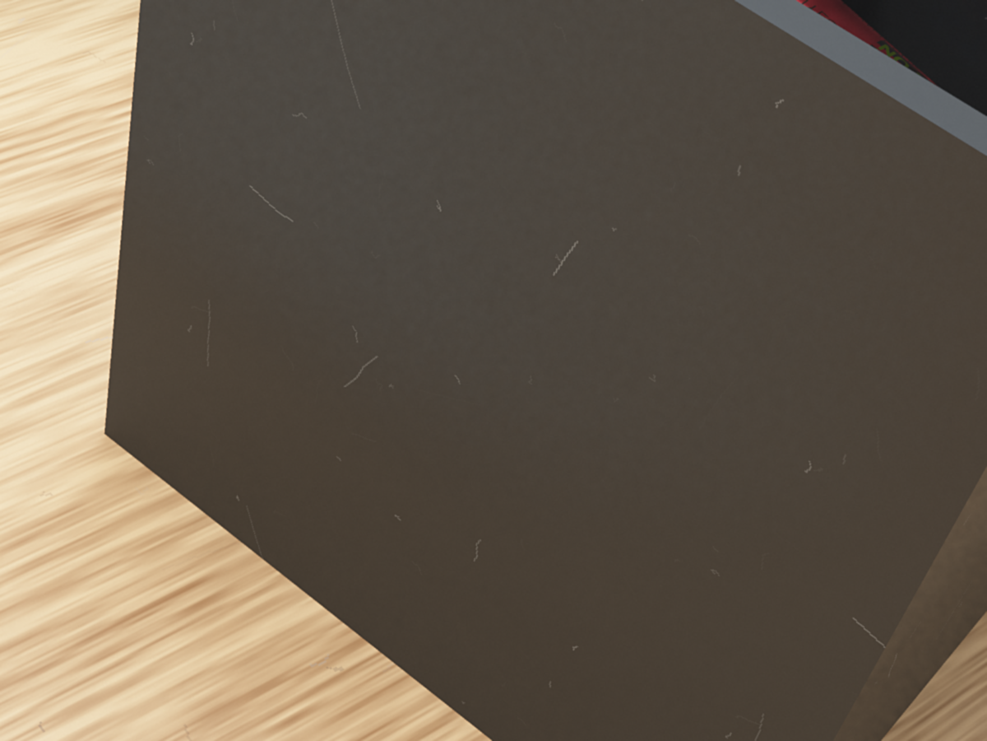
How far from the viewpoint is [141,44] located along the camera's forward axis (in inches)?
17.56

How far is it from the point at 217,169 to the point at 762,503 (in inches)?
5.56

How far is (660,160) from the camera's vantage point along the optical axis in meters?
0.369

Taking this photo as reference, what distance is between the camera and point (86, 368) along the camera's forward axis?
553 mm

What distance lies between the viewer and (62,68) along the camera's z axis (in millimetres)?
632

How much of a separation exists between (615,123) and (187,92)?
0.376 ft

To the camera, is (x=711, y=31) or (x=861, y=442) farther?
(x=861, y=442)

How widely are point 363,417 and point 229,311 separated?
0.041m

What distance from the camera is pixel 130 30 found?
650 millimetres

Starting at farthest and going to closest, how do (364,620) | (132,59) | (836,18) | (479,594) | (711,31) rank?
(132,59), (836,18), (364,620), (479,594), (711,31)

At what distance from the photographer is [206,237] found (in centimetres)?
46.7

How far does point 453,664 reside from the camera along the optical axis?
492mm

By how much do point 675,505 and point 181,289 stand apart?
13.7cm

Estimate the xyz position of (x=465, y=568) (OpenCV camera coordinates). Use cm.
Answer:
(-0.6, 4.4, 46.9)

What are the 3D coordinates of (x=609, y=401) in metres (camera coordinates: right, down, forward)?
(0.023, 0.006, 0.410)

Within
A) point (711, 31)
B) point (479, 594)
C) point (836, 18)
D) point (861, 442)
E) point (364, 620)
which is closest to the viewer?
point (711, 31)

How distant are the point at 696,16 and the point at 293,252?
132 millimetres

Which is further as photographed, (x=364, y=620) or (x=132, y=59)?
(x=132, y=59)

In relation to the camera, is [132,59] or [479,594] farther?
[132,59]

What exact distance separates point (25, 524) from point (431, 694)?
0.109 meters

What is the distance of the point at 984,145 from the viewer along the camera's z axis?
0.327m

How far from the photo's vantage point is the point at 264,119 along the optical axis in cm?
43.3

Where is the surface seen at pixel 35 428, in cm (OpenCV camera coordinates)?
(-11.8, 1.5, 53.6)
